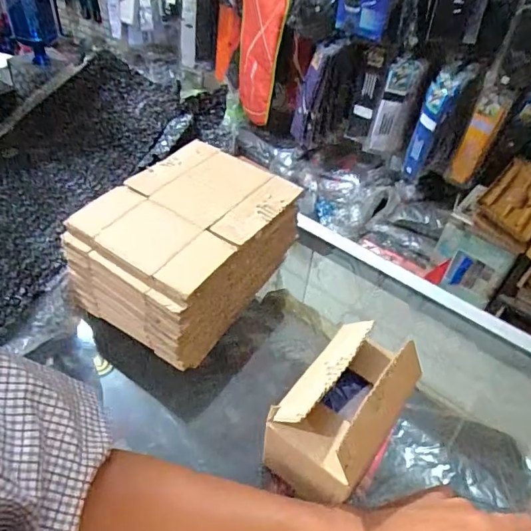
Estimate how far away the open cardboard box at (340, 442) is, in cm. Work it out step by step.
Endpoints: (411, 340), (314, 501)
True size ≈ 16.3 cm
Apparent size = √((411 - 314)² + (501 - 340)²) = 188 px
Focal length ≈ 480 px
Depth = focal length × true size / apparent size = 480 × 16.3 / 188 = 41.6 cm
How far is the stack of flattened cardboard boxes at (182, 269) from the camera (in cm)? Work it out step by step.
Endpoints: (236, 157), (124, 333)
True size ≈ 23.5 cm
Apparent size = √((236 - 124)² + (333 - 157)²) = 209 px
Depth = focal length × true size / apparent size = 480 × 23.5 / 209 = 54.0 cm
